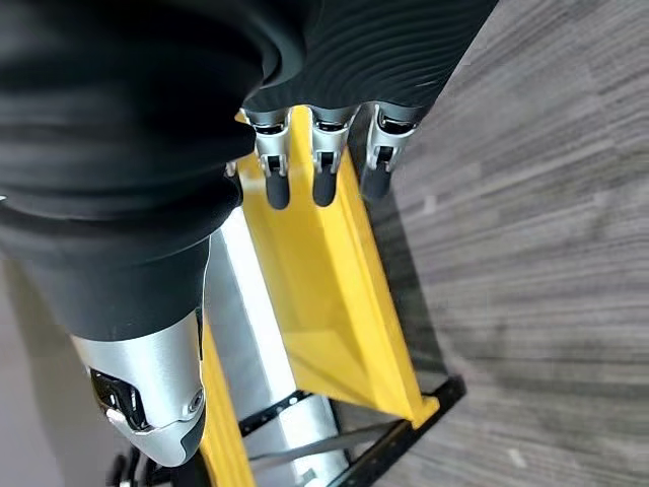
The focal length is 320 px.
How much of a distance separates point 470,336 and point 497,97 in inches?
18.23

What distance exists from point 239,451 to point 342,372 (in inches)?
14.95

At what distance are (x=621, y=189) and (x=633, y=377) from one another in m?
0.293

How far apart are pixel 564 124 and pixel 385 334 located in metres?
0.444

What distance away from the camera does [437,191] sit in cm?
66.6

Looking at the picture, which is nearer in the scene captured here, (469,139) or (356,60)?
(356,60)

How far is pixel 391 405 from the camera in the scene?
0.645 metres

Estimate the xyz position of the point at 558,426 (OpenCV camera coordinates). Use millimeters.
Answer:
(463, 312, 596)

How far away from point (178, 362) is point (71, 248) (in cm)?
4.0

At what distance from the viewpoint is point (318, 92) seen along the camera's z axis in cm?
9.6

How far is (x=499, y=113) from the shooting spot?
0.550 meters

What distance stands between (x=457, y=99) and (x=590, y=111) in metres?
0.204

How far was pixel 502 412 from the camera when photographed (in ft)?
2.210

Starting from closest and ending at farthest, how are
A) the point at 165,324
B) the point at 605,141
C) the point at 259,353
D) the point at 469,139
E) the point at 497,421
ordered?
1. the point at 165,324
2. the point at 605,141
3. the point at 469,139
4. the point at 497,421
5. the point at 259,353

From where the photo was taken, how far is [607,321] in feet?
1.651

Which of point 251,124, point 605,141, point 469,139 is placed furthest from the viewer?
point 469,139

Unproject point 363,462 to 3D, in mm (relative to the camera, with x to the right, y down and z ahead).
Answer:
(90, 340, 540)

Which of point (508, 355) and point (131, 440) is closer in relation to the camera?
point (131, 440)

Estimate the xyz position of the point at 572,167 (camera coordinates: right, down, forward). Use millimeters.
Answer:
(406, -141, 495)

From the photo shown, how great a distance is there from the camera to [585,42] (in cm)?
44.7

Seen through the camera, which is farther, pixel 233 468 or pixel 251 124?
pixel 233 468

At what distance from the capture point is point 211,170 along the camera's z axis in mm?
61

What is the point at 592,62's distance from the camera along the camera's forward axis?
44.7 centimetres
